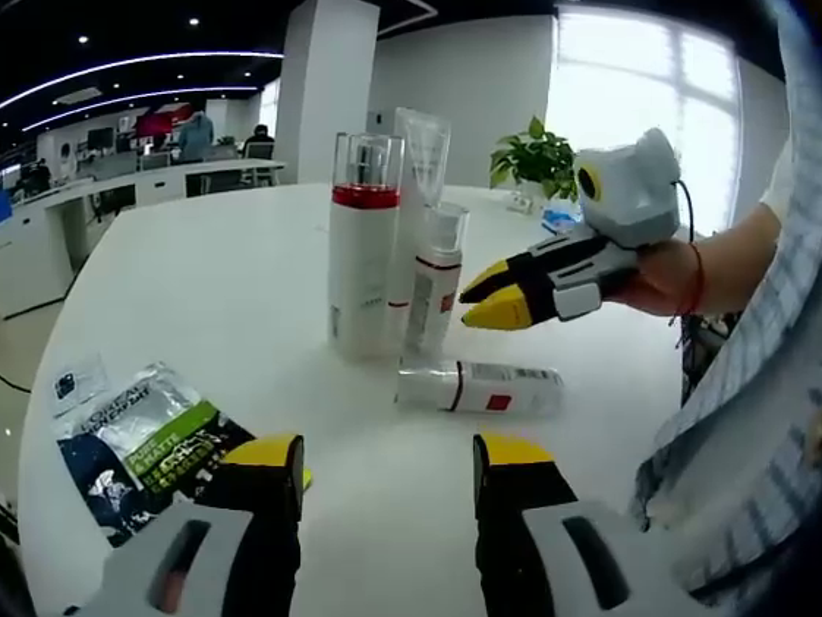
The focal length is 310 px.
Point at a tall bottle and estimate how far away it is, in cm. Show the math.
Position in the image: (362, 268)
Edge pixels: (330, 246), (395, 247)
Size in the image = sqrt((395 - 330)^2 + (247 - 246)^2) = 65 px
Actual size: about 4.4 cm
Distance from the camera = focal length * actual size / size in the image = 310 * 4.4 / 65 = 21.0 cm
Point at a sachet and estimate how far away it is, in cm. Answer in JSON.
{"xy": [142, 444], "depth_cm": 12.9}
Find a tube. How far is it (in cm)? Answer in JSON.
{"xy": [416, 202], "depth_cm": 22.1}
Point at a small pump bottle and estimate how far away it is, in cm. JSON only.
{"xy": [435, 298], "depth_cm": 21.9}
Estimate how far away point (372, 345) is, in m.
0.235
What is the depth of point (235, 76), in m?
4.191
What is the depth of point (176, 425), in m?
0.149
